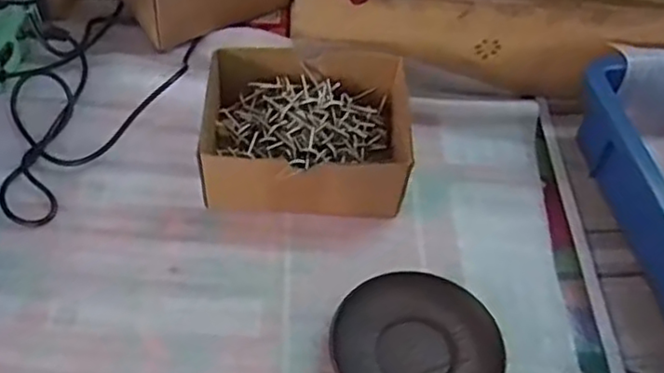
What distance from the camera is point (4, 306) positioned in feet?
1.519

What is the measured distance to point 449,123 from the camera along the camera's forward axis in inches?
23.21

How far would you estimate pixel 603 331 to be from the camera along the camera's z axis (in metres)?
0.493

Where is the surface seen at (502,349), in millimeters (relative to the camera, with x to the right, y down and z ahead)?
(116, 112, 468)

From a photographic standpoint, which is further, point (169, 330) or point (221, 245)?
point (221, 245)

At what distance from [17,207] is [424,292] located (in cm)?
32.2

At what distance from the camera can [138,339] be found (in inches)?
18.07

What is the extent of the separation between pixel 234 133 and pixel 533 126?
0.839 ft

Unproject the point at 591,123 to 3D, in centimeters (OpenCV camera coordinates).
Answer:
(20.8, -5.1, 56.1)

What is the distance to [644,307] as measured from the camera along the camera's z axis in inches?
19.96

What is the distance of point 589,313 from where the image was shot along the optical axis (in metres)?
0.501

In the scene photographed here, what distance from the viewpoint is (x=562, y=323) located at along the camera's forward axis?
1.615 ft

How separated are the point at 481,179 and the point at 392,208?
90mm

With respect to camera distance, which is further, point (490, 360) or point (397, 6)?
point (397, 6)

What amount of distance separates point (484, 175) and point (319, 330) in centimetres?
20.3

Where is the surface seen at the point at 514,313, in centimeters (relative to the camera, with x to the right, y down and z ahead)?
(13.0, 9.1, 48.8)

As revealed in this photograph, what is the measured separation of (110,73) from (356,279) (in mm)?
289

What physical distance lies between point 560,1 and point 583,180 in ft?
0.478

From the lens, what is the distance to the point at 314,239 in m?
0.527

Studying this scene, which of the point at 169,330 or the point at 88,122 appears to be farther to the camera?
the point at 88,122

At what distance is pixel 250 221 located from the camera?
529 millimetres
